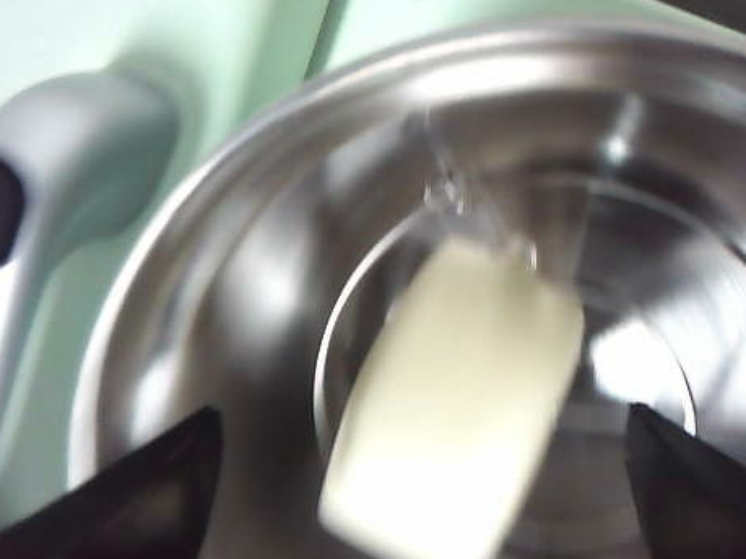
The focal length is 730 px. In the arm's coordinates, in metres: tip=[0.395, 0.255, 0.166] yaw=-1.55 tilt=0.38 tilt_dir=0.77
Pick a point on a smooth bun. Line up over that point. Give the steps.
Smooth bun: at (457, 405)
Spot straight below the gripper: (426, 430)
Offset right in the picture ≈ 0.006 m
Offset up in the picture ≈ 0.006 m
Picture right, in the arm's axes = (cos(yaw), sin(yaw)) = (cos(-1.55), sin(-1.55)) = (0.021, -1.000)
Picture up, in the arm's axes = (-sin(yaw), cos(yaw)) = (1.000, 0.021)
Move = offset right · picture right + offset up · picture up = 0.006 · (0.021, -1.000) + 0.006 · (1.000, 0.021) = (0.006, -0.006) m
Target = tip + move = (0.395, 0.255) + (0.006, -0.006) = (0.401, 0.249) m
Length of the move = √(0.006² + (-0.006)²) = 0.008 m
Already lined up (within 0.02 m)? 0.008 < 0.02, so yes
